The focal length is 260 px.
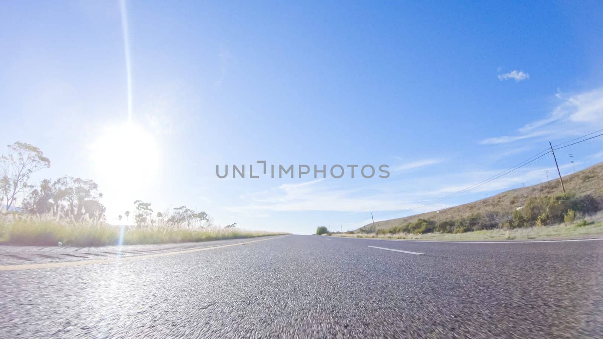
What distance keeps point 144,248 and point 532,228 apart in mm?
17298

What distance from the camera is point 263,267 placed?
9.36ft

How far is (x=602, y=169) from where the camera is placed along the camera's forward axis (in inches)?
1329

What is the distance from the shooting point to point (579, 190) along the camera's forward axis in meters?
27.1

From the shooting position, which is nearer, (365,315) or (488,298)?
(365,315)

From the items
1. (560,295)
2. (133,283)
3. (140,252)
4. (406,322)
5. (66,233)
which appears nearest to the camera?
(406,322)

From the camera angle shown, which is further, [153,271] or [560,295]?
[153,271]

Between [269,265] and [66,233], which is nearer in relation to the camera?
[269,265]

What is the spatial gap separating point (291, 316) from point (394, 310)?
48 centimetres

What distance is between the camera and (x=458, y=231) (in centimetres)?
2120

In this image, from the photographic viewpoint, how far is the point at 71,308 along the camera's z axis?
122 centimetres

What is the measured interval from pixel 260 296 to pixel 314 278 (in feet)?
2.44

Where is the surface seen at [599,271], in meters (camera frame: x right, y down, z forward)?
(2.13, 0.73, 1.85)

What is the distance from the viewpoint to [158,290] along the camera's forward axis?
1.67 m

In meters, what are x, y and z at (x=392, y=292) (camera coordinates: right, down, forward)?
(0.56, 0.76, 1.59)

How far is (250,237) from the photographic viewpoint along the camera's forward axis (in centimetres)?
2209

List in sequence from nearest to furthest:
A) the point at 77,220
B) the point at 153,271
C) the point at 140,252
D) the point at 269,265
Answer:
the point at 153,271 → the point at 269,265 → the point at 140,252 → the point at 77,220

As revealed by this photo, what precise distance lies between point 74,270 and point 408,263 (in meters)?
3.24

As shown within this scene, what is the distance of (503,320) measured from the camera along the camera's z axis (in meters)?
1.04

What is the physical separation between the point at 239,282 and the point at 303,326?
1.10 metres

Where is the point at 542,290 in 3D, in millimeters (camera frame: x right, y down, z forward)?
(1336, 674, 1435)

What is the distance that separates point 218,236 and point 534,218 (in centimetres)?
1988

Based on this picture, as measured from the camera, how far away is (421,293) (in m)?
1.55
